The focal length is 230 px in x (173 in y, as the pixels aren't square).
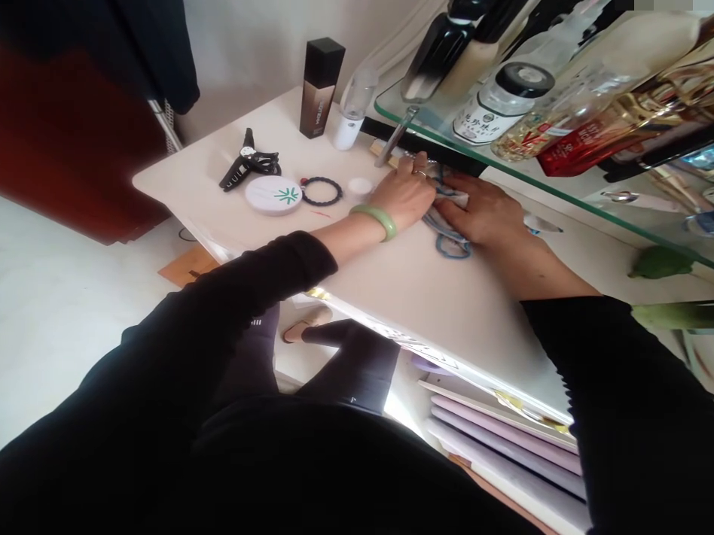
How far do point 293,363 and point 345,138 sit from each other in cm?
88.1

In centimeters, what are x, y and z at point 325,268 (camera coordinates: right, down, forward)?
(-3.5, 0.1, 25.1)

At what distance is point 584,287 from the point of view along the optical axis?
0.32 m

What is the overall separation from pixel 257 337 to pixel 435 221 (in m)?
0.43

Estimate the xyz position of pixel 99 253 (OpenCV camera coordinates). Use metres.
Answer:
(-1.026, -0.078, 0.745)

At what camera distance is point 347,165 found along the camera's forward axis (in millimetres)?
372

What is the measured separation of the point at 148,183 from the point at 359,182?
0.28m

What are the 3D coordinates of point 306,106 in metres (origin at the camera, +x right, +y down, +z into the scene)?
(-0.073, -0.302, 0.330)

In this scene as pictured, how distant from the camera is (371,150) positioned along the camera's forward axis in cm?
38.9

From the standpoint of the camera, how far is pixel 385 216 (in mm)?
269

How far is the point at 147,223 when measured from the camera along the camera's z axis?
0.77m

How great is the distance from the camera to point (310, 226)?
0.32 meters

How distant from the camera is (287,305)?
37.24 inches

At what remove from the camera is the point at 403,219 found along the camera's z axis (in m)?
0.30

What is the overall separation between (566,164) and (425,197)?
14.0 cm

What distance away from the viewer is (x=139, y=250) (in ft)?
2.64
